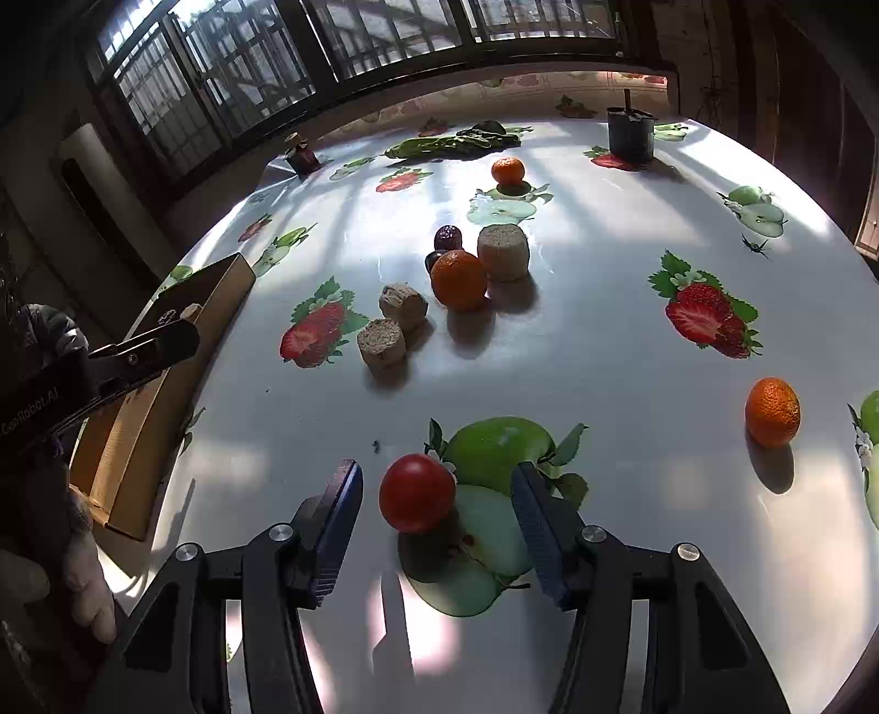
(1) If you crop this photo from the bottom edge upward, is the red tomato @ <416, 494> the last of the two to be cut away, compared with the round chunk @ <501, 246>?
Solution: no
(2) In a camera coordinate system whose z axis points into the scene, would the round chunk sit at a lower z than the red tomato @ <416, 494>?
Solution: no
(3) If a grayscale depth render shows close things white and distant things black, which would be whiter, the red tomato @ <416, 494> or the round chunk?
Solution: the red tomato
